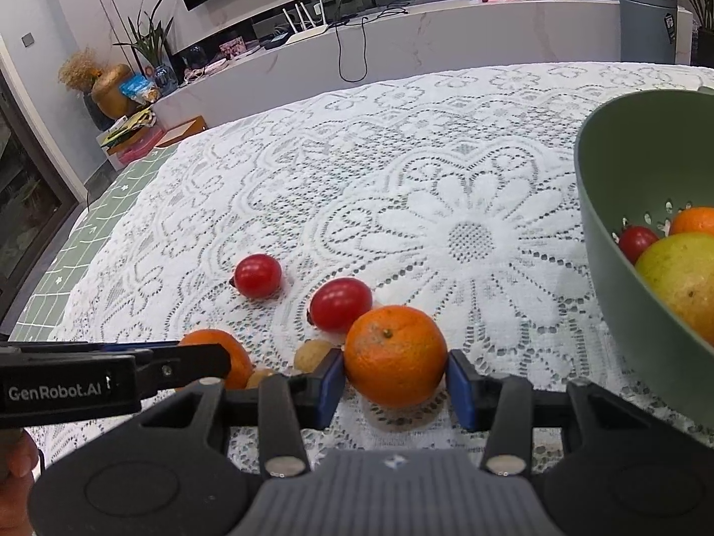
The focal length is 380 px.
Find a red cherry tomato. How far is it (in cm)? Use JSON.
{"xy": [342, 301], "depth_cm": 19.6}
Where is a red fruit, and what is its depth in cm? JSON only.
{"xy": [258, 276], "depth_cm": 23.2}
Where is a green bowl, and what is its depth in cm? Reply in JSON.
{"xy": [649, 148], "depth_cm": 18.0}
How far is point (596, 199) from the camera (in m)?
0.165
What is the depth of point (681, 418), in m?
0.127
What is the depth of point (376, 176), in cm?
31.0
